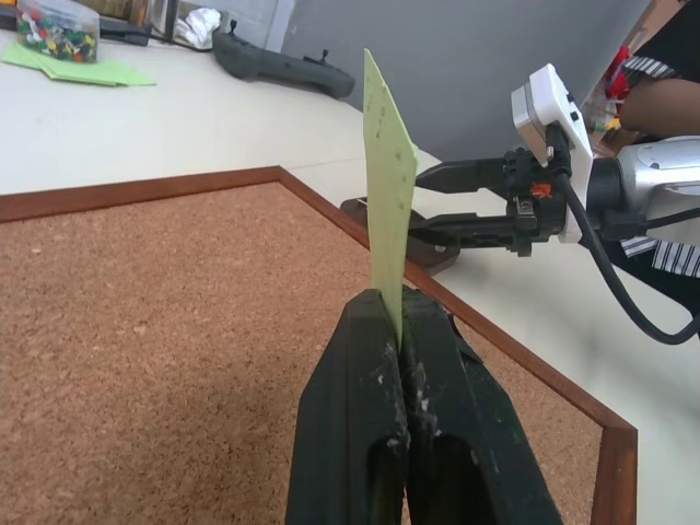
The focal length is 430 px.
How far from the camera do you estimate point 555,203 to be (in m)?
0.262

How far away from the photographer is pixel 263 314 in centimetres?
19.4

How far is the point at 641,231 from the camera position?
0.865 ft

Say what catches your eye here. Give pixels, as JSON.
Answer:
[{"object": "small rectangular sticky note", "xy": [388, 187]}]

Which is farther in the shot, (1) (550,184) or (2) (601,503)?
(1) (550,184)

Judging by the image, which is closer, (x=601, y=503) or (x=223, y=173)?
(x=601, y=503)

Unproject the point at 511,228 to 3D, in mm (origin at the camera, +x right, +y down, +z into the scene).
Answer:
(103, -23, 274)

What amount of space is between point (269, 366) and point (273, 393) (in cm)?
1.2

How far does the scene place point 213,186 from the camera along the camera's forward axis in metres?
0.266

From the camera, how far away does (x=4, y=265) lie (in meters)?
0.160

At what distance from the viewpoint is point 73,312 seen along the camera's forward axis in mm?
155

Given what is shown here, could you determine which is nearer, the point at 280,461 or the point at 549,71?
the point at 280,461

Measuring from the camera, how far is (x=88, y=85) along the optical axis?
0.348 metres

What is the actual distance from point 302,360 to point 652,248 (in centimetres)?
73.0

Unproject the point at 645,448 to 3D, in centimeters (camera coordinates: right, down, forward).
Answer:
(16.6, 10.4, 23.8)

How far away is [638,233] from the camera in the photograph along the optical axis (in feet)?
0.872

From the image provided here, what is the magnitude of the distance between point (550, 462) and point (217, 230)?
0.649 ft

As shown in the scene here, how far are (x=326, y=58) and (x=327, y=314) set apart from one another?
0.624 metres
